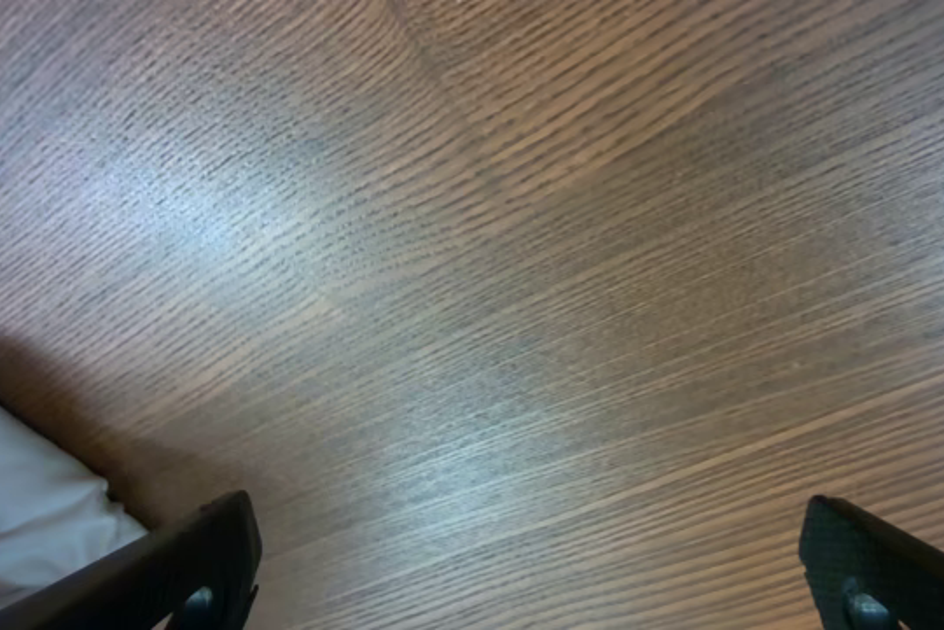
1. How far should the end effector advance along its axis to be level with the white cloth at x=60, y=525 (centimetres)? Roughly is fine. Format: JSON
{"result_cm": 13}
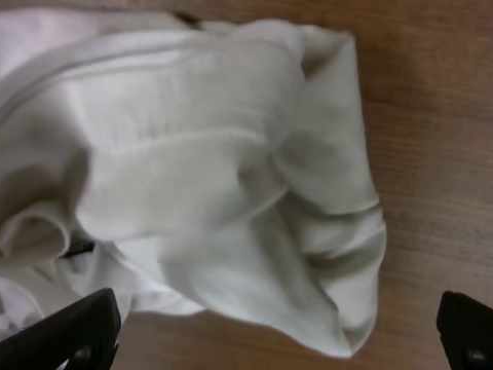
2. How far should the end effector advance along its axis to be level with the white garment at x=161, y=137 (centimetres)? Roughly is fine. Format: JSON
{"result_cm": 5}
